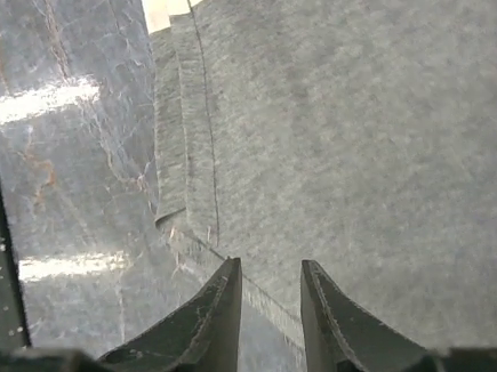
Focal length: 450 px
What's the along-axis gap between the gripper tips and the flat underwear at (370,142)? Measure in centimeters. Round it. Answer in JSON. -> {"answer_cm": 7}
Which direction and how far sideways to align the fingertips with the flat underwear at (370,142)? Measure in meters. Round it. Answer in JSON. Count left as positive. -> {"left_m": -0.04}
